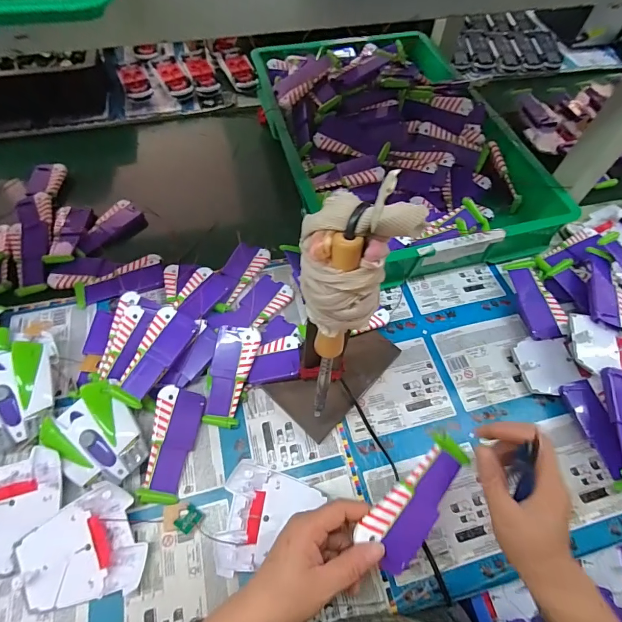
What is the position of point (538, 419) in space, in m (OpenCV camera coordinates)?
(0.278, 0.133, 0.452)

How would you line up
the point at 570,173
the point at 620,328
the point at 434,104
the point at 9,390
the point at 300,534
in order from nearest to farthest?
1. the point at 300,534
2. the point at 9,390
3. the point at 620,328
4. the point at 570,173
5. the point at 434,104

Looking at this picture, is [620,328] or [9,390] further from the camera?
[620,328]

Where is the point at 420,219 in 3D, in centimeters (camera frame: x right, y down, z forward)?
(6.0, -5.0, 20.3)

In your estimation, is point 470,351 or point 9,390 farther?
point 470,351

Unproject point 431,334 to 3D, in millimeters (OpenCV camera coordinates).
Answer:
(165, 32, 507)

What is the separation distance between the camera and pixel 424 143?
62.0 centimetres

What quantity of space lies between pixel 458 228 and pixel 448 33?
453 mm

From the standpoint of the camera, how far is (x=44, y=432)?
40.6 cm

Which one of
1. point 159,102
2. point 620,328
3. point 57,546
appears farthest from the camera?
point 159,102

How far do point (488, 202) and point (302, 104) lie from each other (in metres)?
0.352

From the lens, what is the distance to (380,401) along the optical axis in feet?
1.515

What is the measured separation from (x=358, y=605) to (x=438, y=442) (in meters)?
0.188

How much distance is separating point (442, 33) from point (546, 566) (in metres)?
0.866

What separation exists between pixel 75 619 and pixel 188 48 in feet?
3.229

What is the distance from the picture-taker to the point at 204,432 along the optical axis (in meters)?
0.436

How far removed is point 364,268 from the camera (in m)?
0.227

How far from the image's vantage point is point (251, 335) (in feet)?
1.482

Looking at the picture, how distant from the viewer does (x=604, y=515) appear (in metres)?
0.395

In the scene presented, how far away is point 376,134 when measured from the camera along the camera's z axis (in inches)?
23.86

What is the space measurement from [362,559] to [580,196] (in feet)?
1.821

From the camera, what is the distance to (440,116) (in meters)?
0.600

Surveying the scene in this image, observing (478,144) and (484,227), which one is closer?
(484,227)
